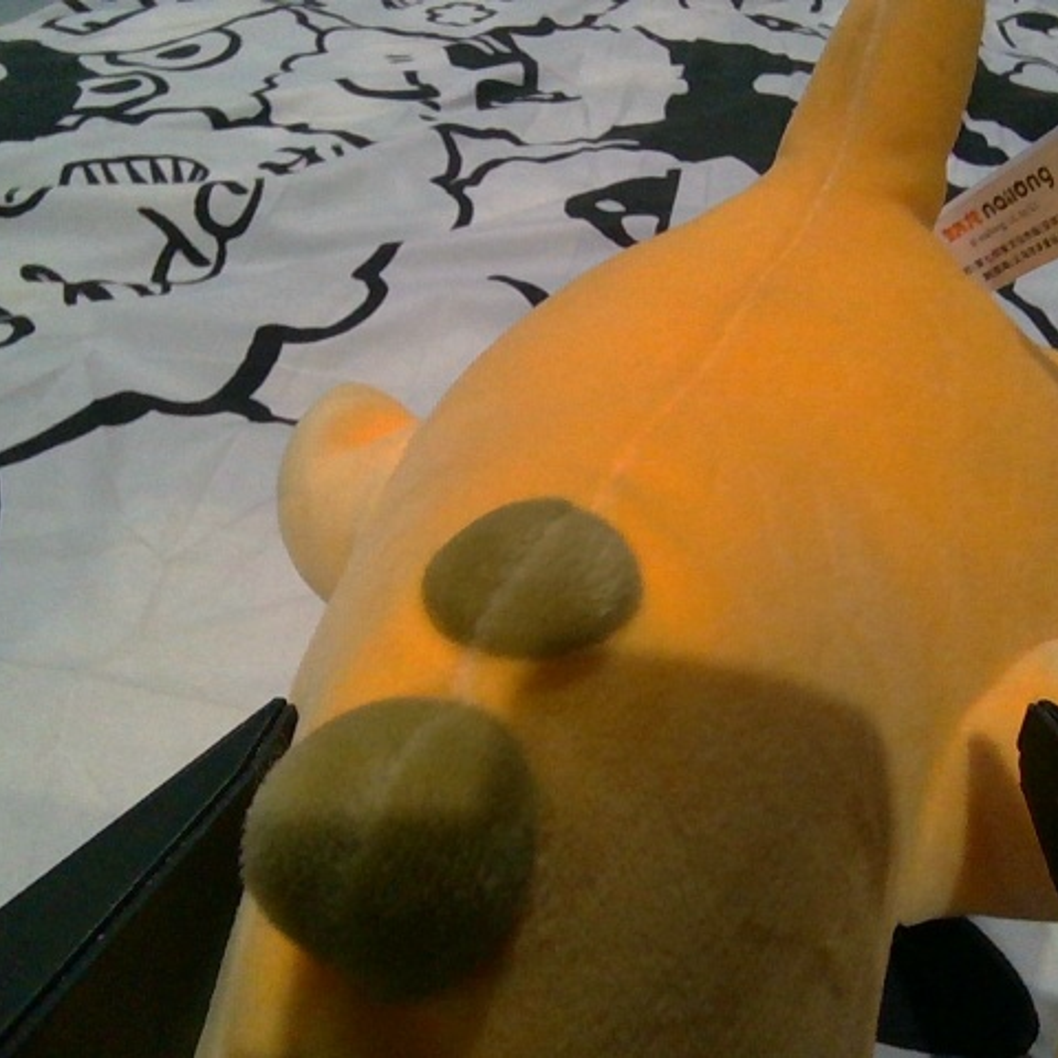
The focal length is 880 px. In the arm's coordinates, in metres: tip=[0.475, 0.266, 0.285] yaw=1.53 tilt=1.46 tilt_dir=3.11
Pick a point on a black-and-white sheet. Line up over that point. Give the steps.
Black-and-white sheet: at (117, 444)
Going straight down, the gripper lands at: (650, 735)
Offset right in the picture ≈ -0.170 m
Offset up in the picture ≈ 0.190 m
Picture right, in the arm's axes = (cos(yaw), sin(yaw)) = (cos(1.53), sin(1.53)) = (0.041, 0.999)
Picture up, in the arm's axes = (-sin(yaw), cos(yaw)) = (-0.999, 0.041)
Move = offset right × picture right + offset up × picture up = -0.170 × (0.041, 0.999) + 0.190 × (-0.999, 0.041) = (-0.197, -0.162) m
Target = tip + move = (0.475, 0.266) + (-0.197, -0.162) = (0.278, 0.104) m
Length of the move = √((-0.197)² + (-0.162)²) = 0.255 m
Already lined up (within 0.02 m)? 0.255 ≥ 0.02, so no
